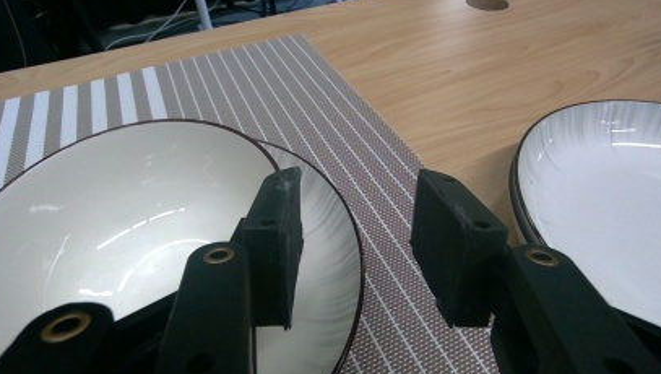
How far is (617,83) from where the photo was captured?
307mm

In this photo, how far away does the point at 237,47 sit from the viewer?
0.36 m

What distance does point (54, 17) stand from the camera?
1.25 m

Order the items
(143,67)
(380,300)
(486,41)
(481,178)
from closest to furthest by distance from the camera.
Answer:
1. (380,300)
2. (481,178)
3. (143,67)
4. (486,41)

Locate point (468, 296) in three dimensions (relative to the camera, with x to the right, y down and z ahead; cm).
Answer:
(2.9, 2.3, 7.3)

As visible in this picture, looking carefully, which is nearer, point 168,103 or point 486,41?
point 168,103

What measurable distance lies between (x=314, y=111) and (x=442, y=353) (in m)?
0.20

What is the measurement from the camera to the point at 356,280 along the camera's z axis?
15.4 cm

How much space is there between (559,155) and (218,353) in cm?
23.4

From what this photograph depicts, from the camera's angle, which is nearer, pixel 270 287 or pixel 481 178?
pixel 270 287

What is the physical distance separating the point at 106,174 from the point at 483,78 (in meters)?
0.30

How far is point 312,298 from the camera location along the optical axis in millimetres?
170

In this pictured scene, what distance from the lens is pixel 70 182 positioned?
0.15 meters

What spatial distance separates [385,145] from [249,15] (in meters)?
1.86

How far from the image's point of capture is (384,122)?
0.896 ft

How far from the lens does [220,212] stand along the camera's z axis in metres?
0.17

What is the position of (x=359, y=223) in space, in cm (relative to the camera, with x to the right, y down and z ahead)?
(1.7, 2.2, 21.0)

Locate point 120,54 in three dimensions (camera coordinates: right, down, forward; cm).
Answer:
(-21.3, -13.5, 35.4)

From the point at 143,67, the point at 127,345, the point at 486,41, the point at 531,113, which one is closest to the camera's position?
the point at 127,345

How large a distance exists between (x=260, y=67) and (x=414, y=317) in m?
0.26

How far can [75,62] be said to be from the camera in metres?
0.35

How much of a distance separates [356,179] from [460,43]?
0.22 metres

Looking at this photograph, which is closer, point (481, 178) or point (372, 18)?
point (481, 178)
